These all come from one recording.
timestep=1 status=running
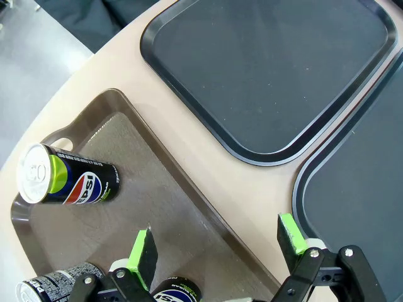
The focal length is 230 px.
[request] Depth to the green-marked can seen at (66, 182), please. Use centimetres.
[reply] 16.6
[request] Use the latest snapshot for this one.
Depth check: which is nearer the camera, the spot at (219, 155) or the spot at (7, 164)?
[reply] spot at (219, 155)
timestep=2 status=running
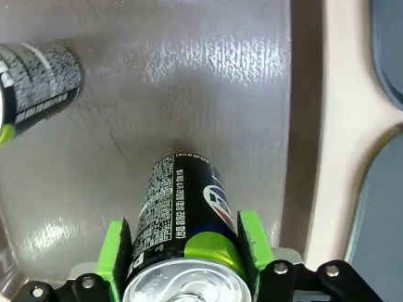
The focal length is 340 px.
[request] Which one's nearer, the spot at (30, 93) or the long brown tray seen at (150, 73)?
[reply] spot at (30, 93)
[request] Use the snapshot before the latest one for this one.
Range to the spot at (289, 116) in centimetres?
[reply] 23.9
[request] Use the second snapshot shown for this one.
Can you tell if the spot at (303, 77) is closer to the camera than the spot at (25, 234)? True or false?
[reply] True
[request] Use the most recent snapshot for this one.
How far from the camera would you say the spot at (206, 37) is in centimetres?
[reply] 22.4
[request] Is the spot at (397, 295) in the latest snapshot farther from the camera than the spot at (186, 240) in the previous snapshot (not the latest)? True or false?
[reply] True
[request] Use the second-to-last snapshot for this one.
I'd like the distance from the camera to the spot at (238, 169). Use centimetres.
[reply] 24.2
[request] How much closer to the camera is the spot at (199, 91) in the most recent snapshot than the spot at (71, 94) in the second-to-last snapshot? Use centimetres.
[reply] 6.3
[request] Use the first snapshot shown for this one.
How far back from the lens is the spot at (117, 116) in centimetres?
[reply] 27.5
